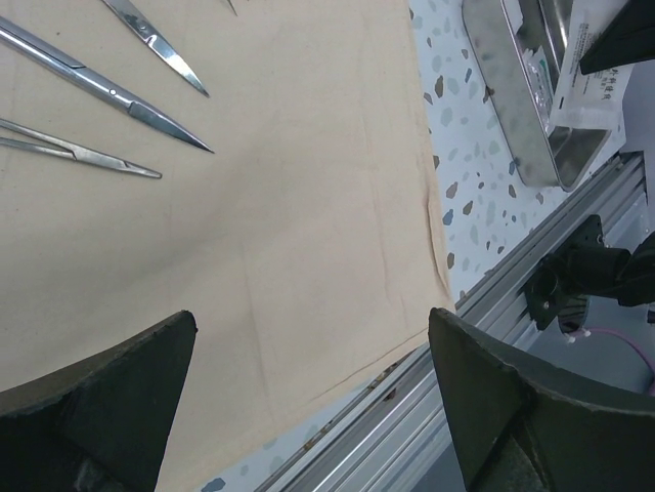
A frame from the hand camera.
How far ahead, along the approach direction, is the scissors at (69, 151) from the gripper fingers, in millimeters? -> around 90mm
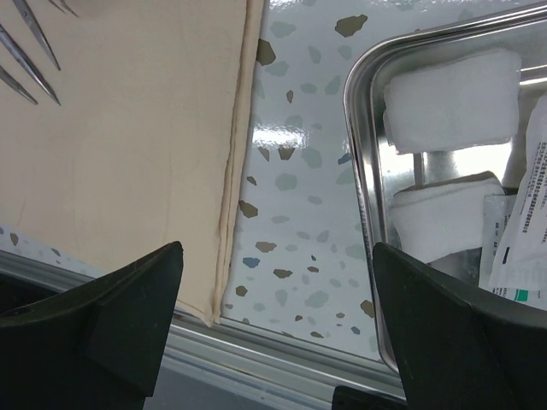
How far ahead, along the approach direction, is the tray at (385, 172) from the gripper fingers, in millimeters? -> around 89mm
